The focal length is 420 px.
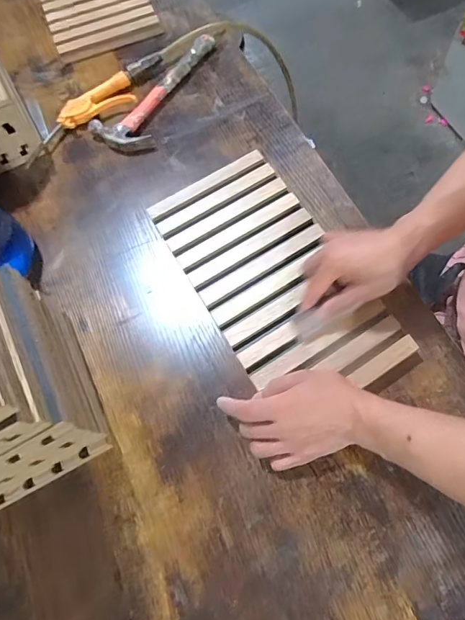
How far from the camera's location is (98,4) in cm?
78.4

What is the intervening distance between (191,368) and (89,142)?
41.0 centimetres

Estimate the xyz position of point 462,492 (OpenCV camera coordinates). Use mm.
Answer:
(187, 147, 324)

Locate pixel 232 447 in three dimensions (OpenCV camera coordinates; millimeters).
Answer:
(5, 154, 486)

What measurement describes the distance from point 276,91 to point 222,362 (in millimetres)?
450

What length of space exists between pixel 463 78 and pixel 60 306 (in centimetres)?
171.4

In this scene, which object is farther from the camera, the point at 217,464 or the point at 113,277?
the point at 113,277

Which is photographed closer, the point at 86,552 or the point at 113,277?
the point at 86,552

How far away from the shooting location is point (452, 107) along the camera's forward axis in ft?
5.01

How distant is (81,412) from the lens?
1.438 feet

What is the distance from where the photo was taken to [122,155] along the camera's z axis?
2.163ft

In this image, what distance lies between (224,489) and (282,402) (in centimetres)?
12.1

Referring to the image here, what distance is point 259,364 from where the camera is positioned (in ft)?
1.62

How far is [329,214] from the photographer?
56.8 cm

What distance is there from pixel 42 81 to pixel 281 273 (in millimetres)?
572

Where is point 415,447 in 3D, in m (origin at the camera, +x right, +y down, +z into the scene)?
(0.164, 0.121, 0.358)

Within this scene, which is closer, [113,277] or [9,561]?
[9,561]

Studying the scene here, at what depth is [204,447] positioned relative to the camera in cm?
49.0

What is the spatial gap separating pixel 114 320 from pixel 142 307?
3.9 cm

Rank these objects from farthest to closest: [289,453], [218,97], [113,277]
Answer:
[218,97] → [113,277] → [289,453]

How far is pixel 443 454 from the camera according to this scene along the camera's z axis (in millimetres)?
336

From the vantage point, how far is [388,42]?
205.5cm

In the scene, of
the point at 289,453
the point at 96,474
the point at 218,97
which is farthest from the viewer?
the point at 218,97
